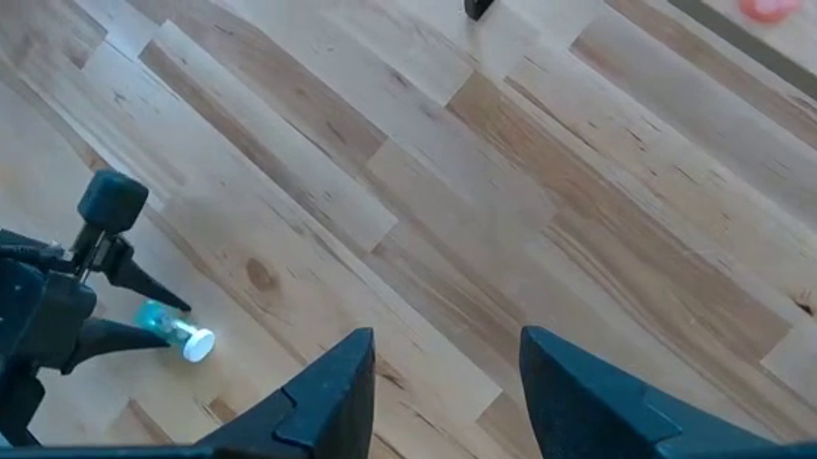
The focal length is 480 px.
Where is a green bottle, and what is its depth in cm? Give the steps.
Location: (173, 330)
Opposite edges: (139, 308), (208, 351)
Apparent size = √((208 − 139)² + (351 − 308)²) = 81 px
Actual size ≈ 6.2 cm
Depth = focal length × actual size ÷ apparent size = 480 × 6.2 ÷ 81 = 36.7 cm
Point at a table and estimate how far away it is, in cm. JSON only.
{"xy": [547, 207], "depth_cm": 35.6}
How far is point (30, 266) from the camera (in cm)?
28.0
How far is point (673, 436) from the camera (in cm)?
6.0
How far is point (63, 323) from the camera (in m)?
0.289
